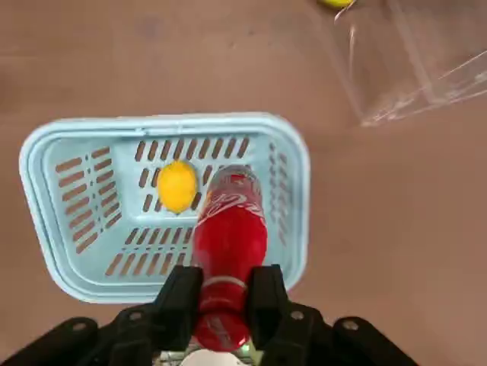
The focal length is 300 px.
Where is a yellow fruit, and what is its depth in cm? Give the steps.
Position in the image: (176, 185)
Endpoints: (177, 159), (177, 213)
Apparent size = 213 - 159 = 54 px
Actual size ≈ 8.6 cm
Depth = focal length · actual size / apparent size = 300 · 8.6 / 54 = 47.8 cm
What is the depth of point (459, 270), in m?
0.573
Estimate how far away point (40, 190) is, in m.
0.333
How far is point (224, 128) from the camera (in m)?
0.311
